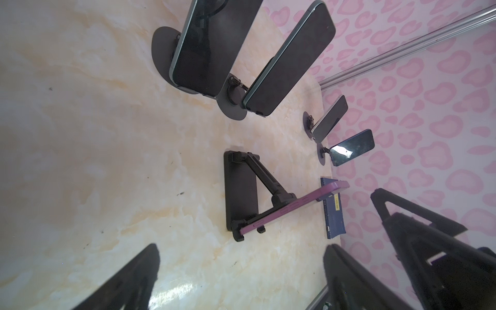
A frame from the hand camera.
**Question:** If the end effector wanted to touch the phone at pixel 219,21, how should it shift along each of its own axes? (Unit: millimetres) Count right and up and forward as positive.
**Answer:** -20, 123, 158

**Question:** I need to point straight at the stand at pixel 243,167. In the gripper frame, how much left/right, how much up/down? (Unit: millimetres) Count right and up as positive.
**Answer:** 7, -61

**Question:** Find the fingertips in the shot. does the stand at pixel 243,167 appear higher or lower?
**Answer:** higher

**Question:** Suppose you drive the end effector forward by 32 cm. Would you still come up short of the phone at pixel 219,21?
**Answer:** no

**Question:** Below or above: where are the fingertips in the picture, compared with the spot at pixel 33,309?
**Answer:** above

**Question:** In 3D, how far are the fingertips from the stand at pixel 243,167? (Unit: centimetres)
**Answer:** 20.1

